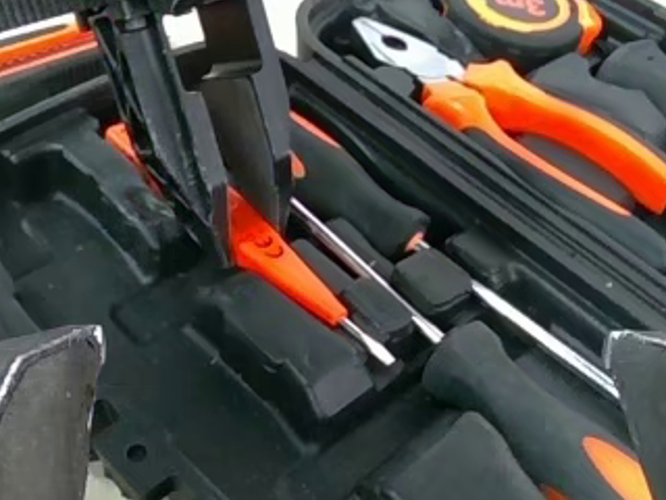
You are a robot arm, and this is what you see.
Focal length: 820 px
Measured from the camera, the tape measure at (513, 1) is 345 mm away.
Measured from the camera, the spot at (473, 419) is 206 mm away.
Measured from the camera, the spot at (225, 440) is 210 mm away.
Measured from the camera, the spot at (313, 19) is 324 mm away.
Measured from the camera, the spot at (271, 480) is 201 mm away.
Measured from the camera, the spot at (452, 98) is 290 mm away.
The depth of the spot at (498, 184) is 261 mm.
